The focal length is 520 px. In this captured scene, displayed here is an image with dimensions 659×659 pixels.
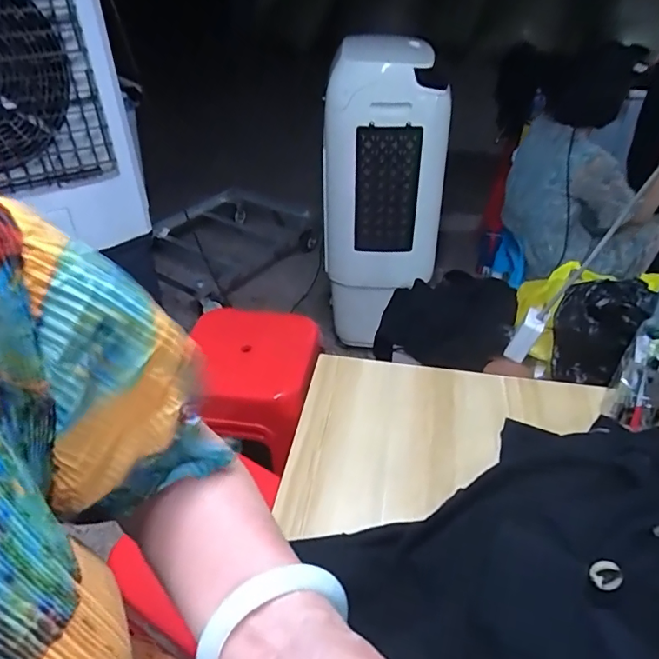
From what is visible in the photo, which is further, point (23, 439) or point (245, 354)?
point (245, 354)

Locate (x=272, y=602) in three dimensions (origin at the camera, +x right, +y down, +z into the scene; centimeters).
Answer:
(-2.4, 11.7, 22.1)

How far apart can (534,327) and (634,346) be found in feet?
0.63

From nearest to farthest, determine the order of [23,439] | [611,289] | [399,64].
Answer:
[23,439] → [611,289] → [399,64]

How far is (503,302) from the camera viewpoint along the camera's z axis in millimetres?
1207

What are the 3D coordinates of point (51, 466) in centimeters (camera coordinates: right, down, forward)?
(-11.8, 5.8, 22.0)

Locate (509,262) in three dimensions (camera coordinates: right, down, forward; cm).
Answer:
(68.2, -25.3, 196.2)

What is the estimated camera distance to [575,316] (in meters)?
0.81

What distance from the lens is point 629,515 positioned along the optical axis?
471mm

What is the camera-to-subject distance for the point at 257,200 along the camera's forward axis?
2.67 metres

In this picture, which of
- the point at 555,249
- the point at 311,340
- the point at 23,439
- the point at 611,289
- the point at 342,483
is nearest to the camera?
the point at 23,439

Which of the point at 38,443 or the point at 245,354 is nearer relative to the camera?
the point at 38,443

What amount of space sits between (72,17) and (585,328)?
1393mm

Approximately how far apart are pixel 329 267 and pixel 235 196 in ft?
3.82

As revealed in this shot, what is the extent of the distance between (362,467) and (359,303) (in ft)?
3.35

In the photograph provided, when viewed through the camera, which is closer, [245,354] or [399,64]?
[245,354]

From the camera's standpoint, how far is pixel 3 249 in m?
0.19

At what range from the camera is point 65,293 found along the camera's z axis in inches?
7.83

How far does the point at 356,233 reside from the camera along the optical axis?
1.61 metres

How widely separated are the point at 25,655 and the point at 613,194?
166.3cm

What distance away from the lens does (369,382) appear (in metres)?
0.84

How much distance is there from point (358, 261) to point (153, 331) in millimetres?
1445

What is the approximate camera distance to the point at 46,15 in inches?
50.33
